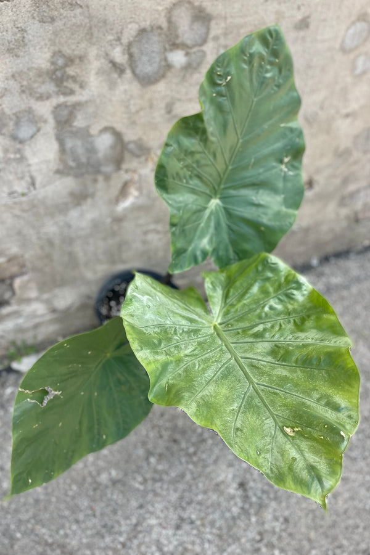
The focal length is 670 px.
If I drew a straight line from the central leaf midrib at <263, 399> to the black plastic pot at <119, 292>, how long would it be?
Approximately 60.1 cm.
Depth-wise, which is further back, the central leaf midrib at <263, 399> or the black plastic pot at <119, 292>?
The black plastic pot.
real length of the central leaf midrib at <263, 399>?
Approximately 29.6 cm.
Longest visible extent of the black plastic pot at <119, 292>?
Approximately 17.7 cm.
